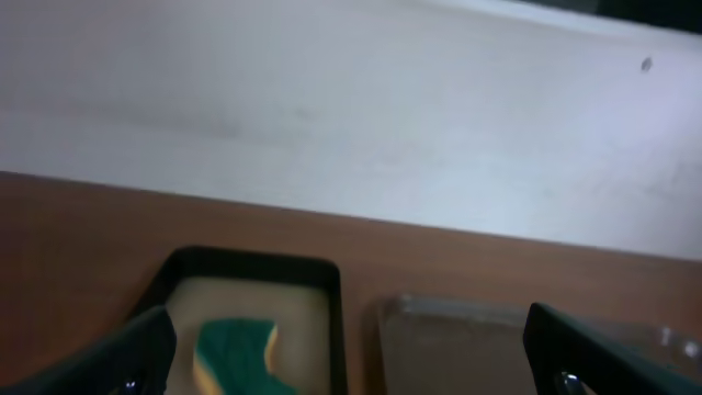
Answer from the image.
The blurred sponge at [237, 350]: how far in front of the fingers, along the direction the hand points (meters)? Roughly 0.14 m ahead of the tips.
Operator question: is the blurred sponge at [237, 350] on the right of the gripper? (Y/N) N
